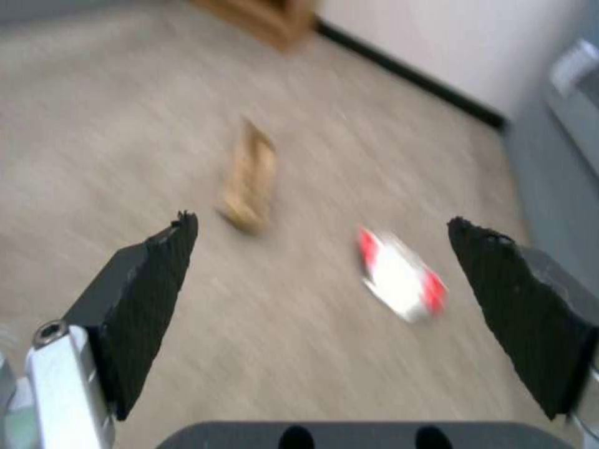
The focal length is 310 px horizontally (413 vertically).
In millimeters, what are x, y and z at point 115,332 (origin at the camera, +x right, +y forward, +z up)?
(-45, 73, -19)

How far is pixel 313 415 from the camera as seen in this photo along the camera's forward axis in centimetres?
36.6

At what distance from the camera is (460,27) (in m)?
1.099

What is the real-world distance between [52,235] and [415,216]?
65.9 cm

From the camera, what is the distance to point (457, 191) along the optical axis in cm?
81.7

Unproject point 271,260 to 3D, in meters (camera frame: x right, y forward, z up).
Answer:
(-0.045, 0.491, -0.043)

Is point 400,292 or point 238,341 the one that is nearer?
point 238,341

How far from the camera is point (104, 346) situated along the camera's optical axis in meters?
0.070

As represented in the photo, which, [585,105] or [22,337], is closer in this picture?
[22,337]

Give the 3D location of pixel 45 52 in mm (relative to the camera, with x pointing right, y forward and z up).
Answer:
(-547, 652, 281)

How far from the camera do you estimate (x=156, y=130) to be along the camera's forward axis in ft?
1.987

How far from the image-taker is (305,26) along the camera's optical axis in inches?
44.95

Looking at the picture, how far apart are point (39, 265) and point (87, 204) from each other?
96 mm

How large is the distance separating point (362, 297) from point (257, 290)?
0.173 metres

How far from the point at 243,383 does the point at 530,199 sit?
829mm

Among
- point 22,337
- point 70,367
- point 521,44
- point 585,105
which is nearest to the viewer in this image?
point 70,367

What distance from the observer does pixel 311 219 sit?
0.580 m

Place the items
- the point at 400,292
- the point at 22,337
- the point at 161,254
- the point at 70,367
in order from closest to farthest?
1. the point at 70,367
2. the point at 161,254
3. the point at 22,337
4. the point at 400,292

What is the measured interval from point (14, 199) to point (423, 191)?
79.3cm

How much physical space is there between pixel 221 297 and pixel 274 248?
0.117m

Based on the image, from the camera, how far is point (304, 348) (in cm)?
41.5

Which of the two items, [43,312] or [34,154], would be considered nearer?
[43,312]

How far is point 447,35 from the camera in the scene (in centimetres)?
112.6
